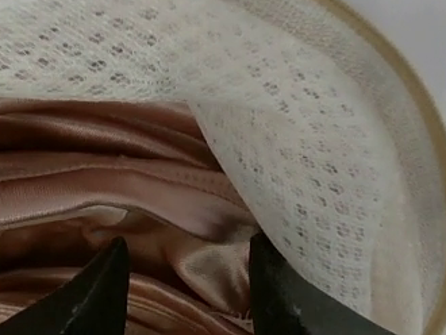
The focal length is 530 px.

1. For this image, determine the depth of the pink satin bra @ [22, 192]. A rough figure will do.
About 14 cm.
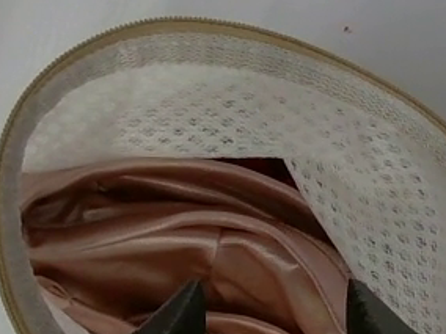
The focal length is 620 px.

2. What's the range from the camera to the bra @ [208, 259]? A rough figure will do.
About 19 cm.
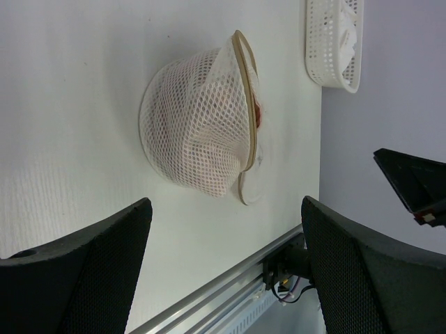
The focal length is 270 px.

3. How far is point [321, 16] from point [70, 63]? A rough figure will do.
About 57 cm.
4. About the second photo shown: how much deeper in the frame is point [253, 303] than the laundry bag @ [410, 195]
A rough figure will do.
About 3 cm.
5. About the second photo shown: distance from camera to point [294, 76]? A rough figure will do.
About 16 cm.
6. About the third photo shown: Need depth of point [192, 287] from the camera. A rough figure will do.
About 39 cm.
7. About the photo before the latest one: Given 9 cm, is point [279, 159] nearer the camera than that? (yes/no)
No.
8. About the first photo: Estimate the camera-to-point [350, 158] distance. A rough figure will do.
About 13 cm.
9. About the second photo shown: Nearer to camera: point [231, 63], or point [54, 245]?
Point [231, 63].
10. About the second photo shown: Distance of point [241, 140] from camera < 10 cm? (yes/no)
No.
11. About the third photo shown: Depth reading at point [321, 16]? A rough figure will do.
About 61 cm.
